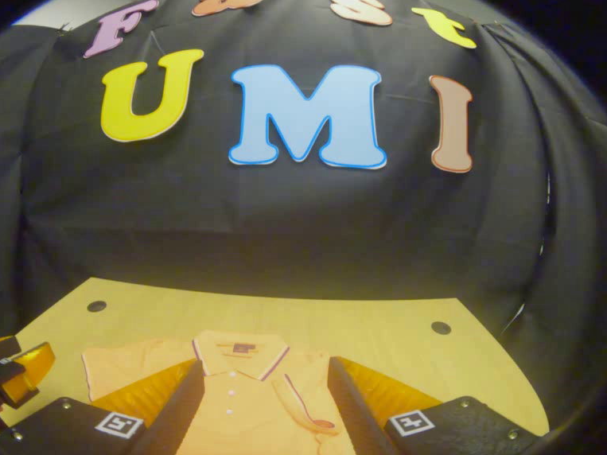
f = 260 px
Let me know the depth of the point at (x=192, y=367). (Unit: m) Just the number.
0.116
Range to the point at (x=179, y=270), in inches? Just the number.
22.1
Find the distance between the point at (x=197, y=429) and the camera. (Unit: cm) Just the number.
20.9
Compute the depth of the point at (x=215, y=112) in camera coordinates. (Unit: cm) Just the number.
49.8
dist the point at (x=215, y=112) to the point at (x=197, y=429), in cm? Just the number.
67.3
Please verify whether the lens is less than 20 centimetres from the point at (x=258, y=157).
Nope.
